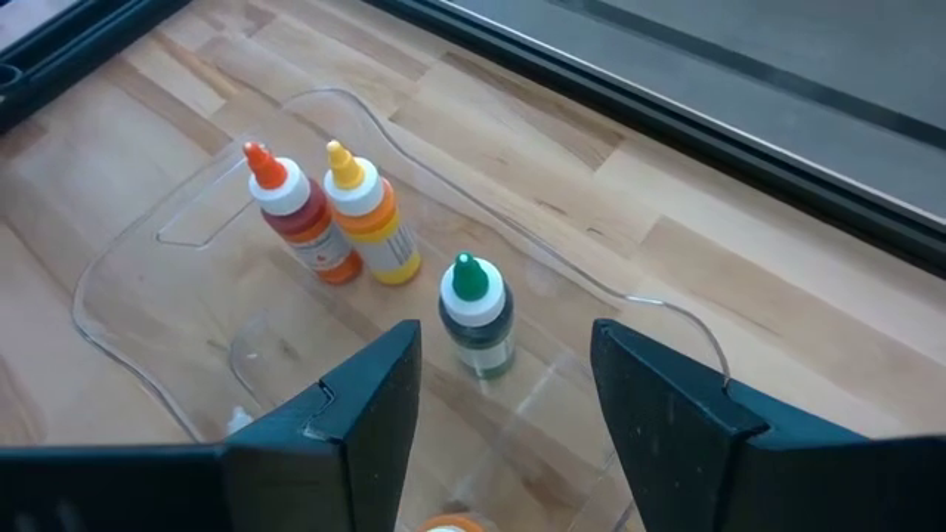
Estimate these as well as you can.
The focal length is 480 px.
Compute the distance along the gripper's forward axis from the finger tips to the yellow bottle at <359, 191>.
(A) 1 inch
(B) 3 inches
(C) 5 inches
(C) 5 inches
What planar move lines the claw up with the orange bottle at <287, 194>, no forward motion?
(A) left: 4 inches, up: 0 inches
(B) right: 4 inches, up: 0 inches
(A) left: 4 inches, up: 0 inches
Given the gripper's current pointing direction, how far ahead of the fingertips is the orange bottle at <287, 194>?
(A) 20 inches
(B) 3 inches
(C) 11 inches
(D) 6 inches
(D) 6 inches
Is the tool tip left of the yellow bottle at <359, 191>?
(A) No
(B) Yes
(A) No
